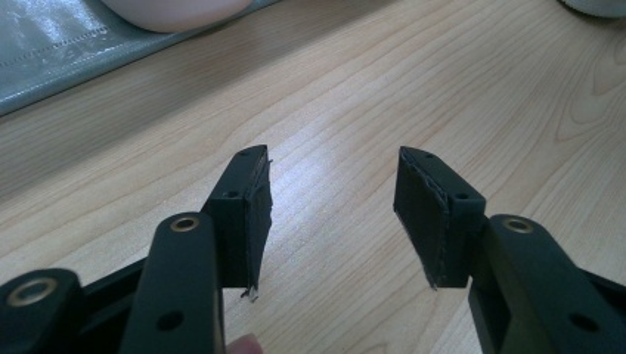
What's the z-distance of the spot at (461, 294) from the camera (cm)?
Roughly 15.5cm
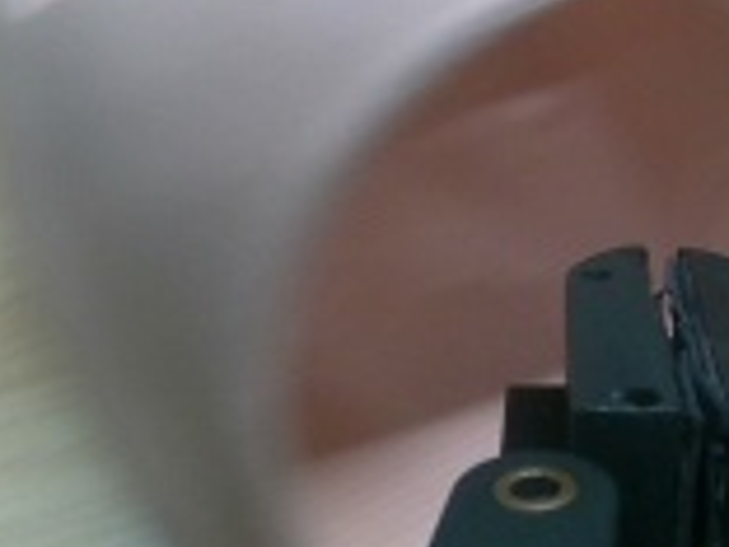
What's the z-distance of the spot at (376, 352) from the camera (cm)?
Roughly 17.6cm
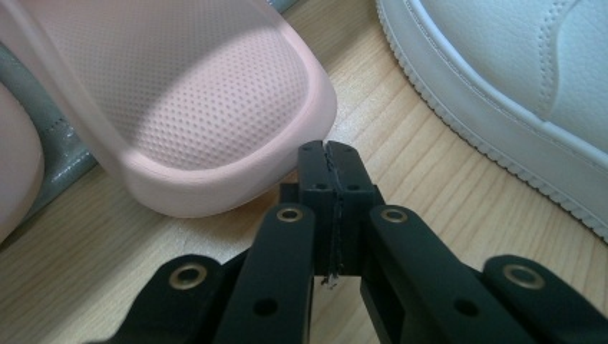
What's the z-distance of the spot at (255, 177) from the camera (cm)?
Roughly 9.2cm
